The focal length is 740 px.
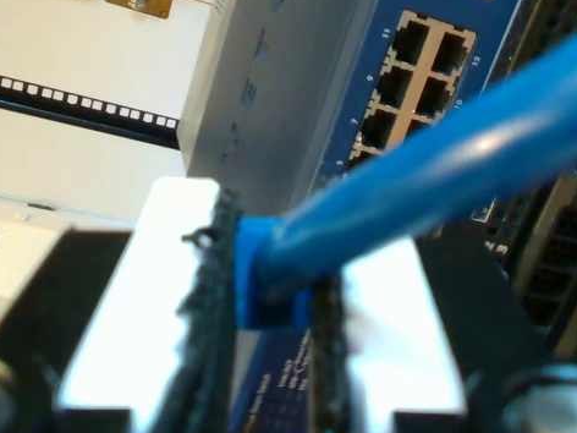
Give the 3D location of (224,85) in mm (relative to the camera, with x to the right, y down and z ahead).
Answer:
(-40, -83, 467)

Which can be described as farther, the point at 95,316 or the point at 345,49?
the point at 345,49

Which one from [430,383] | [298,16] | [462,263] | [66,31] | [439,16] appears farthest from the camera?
[66,31]

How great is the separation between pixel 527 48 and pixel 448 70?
0.082ft

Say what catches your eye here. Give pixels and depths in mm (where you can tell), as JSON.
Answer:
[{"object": "cable", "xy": [482, 146]}, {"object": "switch", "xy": [428, 55], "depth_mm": 237}]

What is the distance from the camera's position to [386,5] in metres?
0.229

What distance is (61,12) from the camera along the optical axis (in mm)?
2577

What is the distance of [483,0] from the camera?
230 millimetres

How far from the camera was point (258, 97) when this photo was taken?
36.2 cm

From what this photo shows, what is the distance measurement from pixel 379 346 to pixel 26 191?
2.840m

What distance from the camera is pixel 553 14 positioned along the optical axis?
0.230 m

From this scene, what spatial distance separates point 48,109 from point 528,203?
2.184 feet

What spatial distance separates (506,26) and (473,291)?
0.568 feet

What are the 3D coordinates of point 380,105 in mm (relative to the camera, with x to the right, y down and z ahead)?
(30, -36, 244)

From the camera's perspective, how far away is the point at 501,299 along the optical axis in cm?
8.1

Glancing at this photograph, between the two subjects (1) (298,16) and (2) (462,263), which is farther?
(1) (298,16)

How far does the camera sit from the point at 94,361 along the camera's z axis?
69mm

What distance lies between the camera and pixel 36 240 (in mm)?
2831
